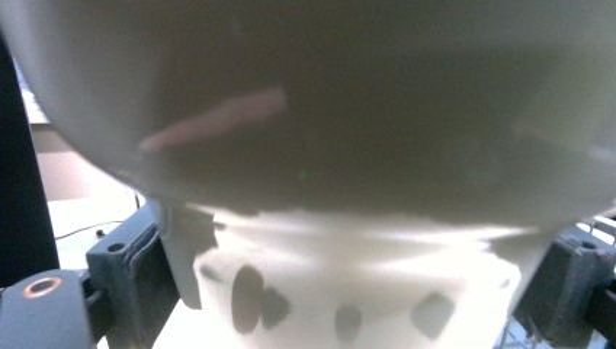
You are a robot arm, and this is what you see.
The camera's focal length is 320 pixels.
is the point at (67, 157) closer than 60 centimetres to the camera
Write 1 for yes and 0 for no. 0
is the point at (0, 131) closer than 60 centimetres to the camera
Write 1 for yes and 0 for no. 0
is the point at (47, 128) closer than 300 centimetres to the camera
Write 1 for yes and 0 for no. 1
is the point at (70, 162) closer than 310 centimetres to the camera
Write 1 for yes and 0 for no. 1
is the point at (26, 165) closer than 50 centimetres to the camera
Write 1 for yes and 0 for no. 0
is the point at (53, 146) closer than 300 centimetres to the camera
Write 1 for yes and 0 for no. 1
